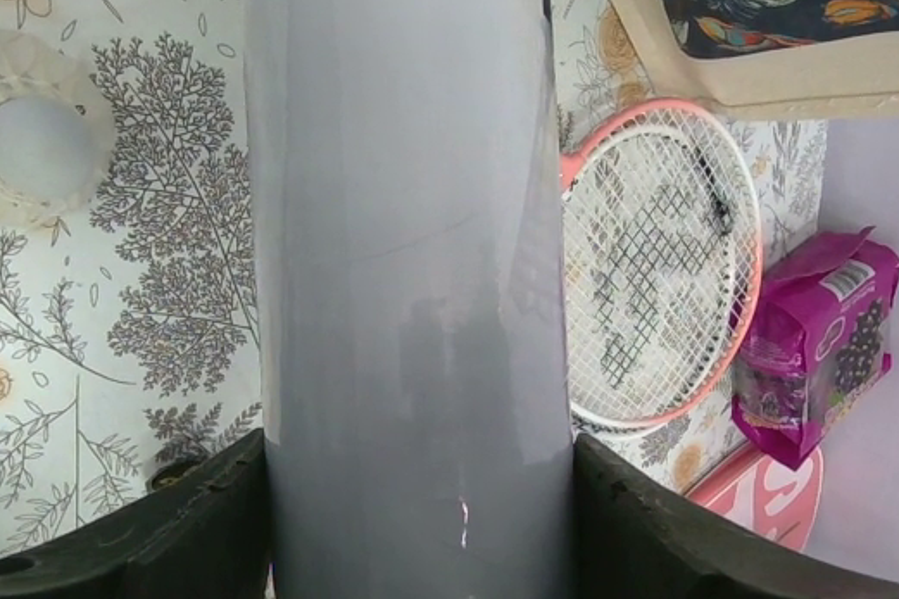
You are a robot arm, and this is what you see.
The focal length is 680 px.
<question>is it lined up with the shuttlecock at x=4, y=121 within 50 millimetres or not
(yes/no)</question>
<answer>no</answer>
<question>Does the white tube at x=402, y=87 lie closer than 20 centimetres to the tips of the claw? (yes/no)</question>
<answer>yes</answer>
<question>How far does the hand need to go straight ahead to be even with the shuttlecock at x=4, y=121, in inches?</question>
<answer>approximately 3.0 inches</answer>
